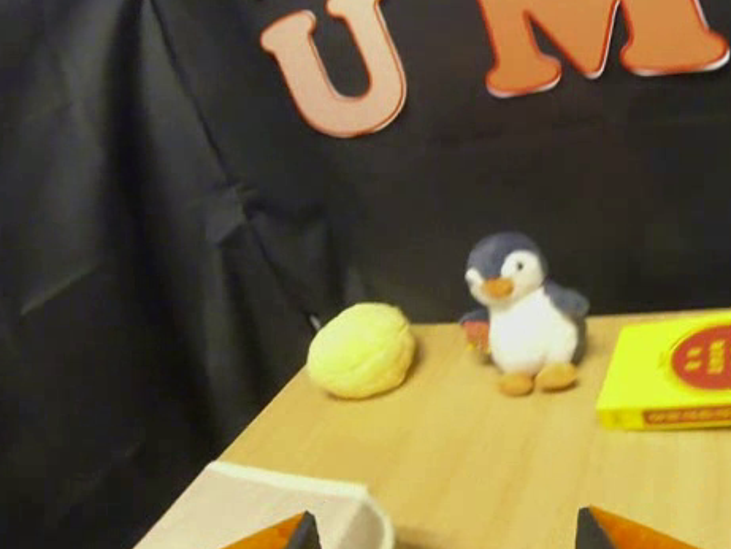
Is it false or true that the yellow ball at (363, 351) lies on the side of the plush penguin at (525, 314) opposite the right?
true
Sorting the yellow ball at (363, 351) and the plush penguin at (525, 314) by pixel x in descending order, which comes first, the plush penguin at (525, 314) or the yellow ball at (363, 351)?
the plush penguin
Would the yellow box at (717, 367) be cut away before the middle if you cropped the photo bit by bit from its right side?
yes
